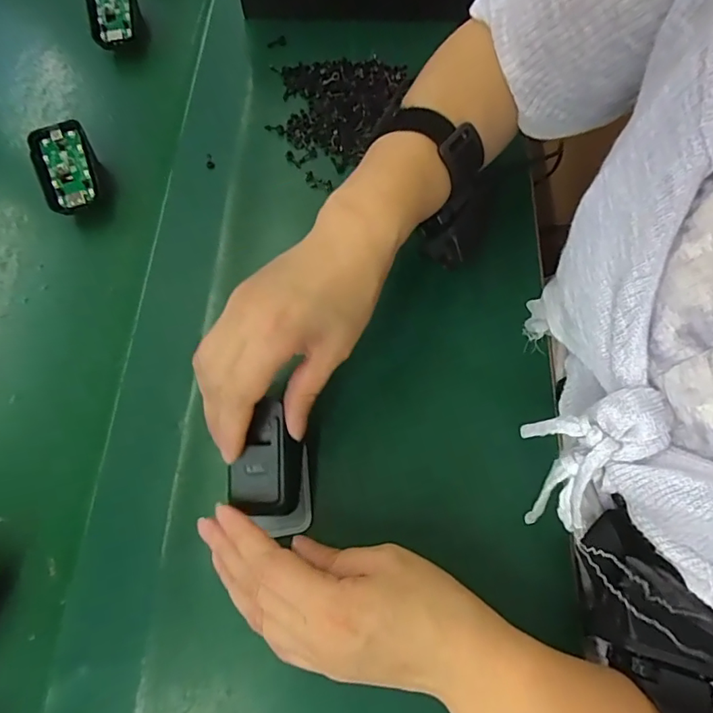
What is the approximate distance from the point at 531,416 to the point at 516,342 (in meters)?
0.055

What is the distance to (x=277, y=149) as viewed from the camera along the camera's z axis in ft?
1.378

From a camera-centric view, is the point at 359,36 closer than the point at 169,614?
No

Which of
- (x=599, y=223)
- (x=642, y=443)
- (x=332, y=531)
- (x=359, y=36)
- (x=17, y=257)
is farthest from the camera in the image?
(x=359, y=36)

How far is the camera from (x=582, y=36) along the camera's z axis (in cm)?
26.0

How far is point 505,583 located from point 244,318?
0.216 m

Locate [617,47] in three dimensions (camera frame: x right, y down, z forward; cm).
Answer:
(13.3, -15.7, 25.4)

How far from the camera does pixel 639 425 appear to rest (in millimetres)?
188

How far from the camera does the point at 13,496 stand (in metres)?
0.319

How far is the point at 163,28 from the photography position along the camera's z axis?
48.9 cm

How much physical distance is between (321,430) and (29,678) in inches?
8.46

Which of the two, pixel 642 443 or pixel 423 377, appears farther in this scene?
pixel 423 377

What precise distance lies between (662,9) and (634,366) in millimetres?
165

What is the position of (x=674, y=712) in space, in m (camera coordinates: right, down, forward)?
(0.142, 0.159, 0.222)

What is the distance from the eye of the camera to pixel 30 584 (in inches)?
11.82

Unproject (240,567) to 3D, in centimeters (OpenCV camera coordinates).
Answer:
(-6.0, 10.9, 25.8)

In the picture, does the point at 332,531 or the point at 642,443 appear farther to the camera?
the point at 332,531

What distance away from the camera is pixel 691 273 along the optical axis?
0.598 feet

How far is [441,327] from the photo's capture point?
1.171 feet

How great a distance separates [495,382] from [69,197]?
35.3 centimetres

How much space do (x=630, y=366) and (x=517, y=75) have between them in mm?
201

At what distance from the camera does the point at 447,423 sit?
332mm

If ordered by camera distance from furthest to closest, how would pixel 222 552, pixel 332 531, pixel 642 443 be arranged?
pixel 332 531 > pixel 222 552 > pixel 642 443
